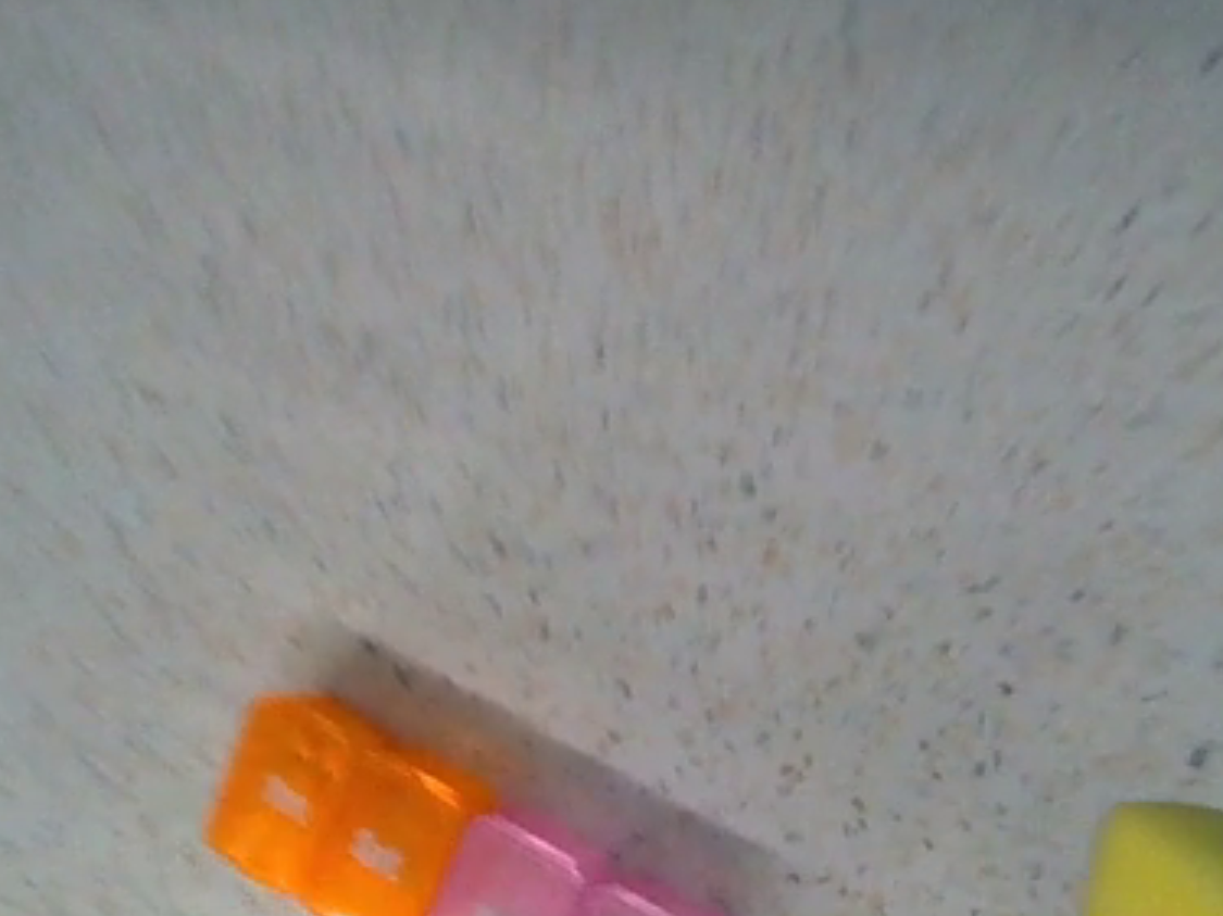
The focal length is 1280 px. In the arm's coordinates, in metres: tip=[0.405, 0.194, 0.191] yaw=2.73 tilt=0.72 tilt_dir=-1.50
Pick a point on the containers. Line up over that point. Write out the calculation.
Containers: at (464, 901)
Where the gripper would land: (825, 700)
Error right in the picture ≈ -0.073 m
Error up in the picture ≈ -0.041 m
Picture right, in the arm's axes = (cos(yaw), sin(yaw)) = (cos(2.73), sin(2.73)) = (-0.916, 0.400)
Picture up, in the arm's axes = (-sin(yaw), cos(yaw)) = (-0.400, -0.916)
Move = error right × picture right + error up × picture up = -0.073 × (-0.916, 0.400) + (-0.041) × (-0.400, -0.916) = (0.083, 0.008) m
New position = tip + move = (0.405, 0.194) + (0.083, 0.008) = (0.488, 0.202) m
Distance to move = √(0.083² + 0.008²) = 0.083 m
Already lined up (within 0.02 m)? 0.083 ≥ 0.02, so no
